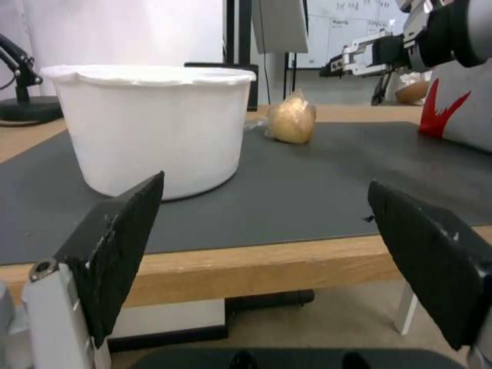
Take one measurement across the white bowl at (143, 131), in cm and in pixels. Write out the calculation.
Physical span ≈ 17.7 cm
Edges: (68, 129), (242, 135)
Apparent span = √((242 - 68)² + (135 - 129)²) = 174 px
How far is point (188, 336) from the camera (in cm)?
104.9
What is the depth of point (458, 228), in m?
0.081
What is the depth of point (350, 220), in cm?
24.1
